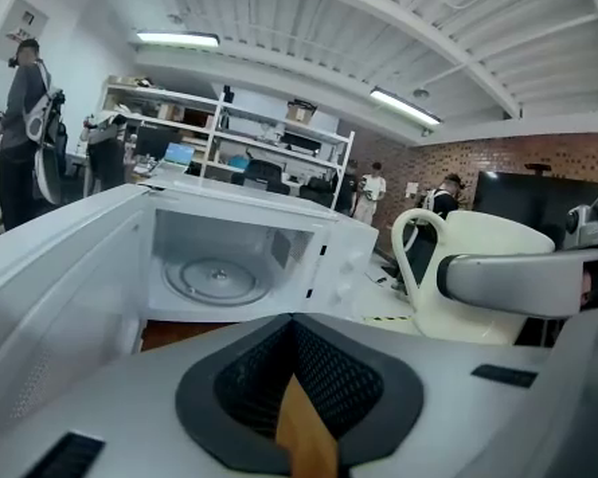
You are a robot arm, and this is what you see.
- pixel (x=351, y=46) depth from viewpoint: 1.77 m
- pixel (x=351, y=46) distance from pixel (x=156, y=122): 2.77 m
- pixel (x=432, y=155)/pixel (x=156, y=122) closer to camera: pixel (x=156, y=122)
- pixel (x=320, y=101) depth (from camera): 2.89 m
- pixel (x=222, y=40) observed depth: 1.98 m
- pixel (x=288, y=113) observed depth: 2.56 m
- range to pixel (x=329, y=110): 3.13 m
